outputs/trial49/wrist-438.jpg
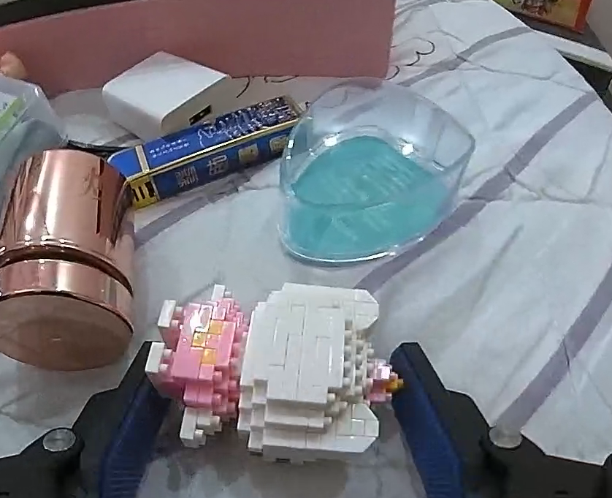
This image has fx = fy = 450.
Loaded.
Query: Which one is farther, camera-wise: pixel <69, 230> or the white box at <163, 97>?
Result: the white box at <163, 97>
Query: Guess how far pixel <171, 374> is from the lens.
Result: 95 millimeters
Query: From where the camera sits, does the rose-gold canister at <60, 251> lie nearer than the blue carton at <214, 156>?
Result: yes
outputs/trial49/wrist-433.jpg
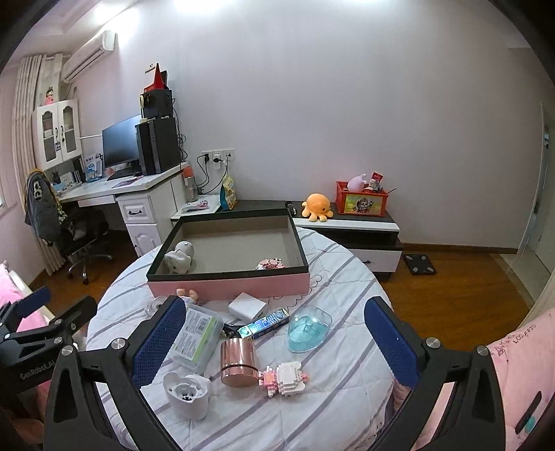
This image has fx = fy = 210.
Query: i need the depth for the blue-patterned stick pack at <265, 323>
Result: 295 millimeters
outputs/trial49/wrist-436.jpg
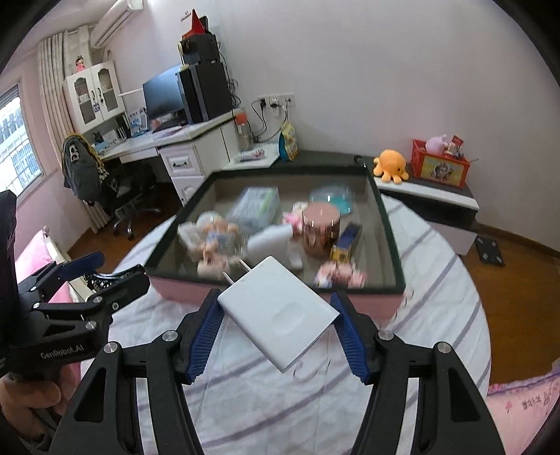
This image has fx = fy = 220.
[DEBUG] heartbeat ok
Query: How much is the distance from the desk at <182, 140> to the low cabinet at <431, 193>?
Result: 1292 millimeters
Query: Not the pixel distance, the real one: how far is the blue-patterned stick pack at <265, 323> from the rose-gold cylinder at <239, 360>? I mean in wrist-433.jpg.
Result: 83 millimeters
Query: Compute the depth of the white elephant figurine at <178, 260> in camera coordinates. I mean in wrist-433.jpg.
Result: 378 millimeters
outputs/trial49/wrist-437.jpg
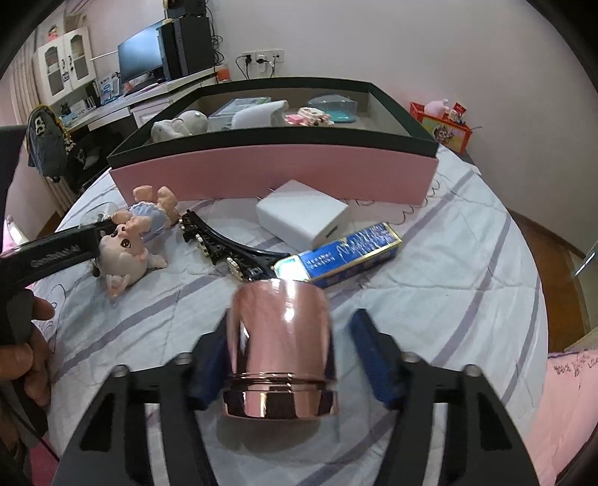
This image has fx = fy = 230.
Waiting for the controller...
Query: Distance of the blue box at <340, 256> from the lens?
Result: 128 millimeters
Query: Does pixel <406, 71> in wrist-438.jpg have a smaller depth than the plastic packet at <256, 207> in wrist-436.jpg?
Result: yes
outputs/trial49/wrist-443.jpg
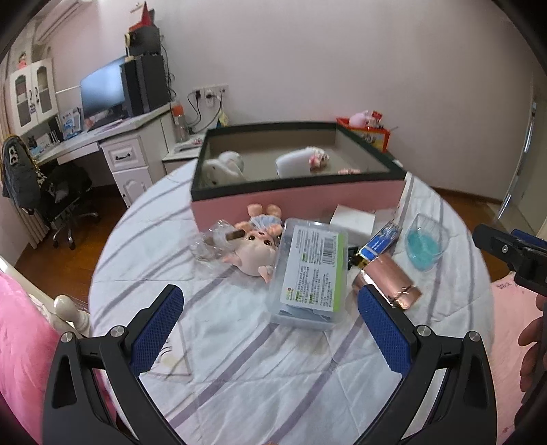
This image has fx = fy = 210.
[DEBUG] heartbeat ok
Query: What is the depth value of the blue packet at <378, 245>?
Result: 206 millimeters
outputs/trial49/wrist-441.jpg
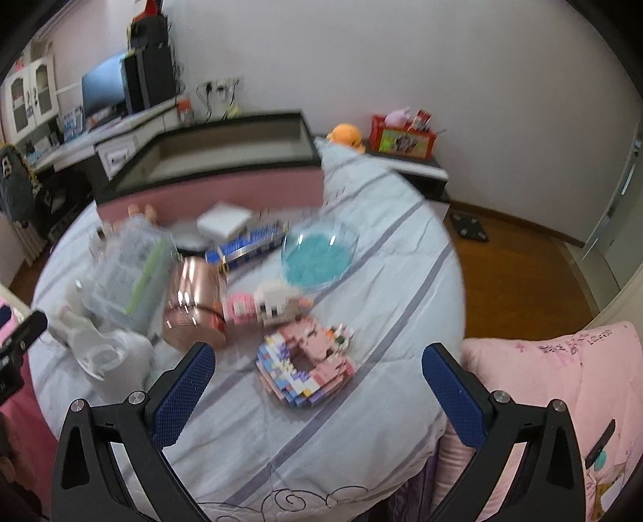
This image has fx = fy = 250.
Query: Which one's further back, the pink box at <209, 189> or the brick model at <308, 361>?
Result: the pink box
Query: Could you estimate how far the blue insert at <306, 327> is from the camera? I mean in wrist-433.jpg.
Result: 297 millimeters
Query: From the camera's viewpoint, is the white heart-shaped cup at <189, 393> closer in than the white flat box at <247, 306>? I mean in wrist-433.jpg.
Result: yes
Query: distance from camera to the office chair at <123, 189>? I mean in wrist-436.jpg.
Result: 1412 millimeters
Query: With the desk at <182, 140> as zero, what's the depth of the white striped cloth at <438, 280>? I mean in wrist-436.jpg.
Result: -762 millimeters
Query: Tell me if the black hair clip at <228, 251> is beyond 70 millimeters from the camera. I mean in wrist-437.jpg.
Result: yes
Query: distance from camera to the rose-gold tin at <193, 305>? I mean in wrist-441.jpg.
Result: 141 millimeters
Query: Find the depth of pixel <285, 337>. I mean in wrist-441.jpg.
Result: 147 millimeters
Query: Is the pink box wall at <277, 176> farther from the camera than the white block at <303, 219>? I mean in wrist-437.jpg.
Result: yes
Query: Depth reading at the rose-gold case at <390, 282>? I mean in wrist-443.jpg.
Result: 144 millimeters
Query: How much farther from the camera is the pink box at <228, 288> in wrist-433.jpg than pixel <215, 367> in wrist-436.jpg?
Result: 156 millimeters
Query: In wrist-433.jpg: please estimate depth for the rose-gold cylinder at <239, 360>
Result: 218 millimeters
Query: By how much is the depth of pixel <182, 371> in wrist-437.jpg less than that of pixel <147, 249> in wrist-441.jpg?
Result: 103 millimeters
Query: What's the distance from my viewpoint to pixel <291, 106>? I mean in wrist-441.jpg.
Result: 1153 millimeters
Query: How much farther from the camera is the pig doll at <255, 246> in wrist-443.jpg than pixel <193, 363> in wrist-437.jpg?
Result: 114 millimeters
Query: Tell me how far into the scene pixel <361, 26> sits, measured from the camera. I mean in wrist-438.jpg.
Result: 190 millimeters
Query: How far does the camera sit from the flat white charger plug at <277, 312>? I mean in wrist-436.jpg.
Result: 98 millimeters
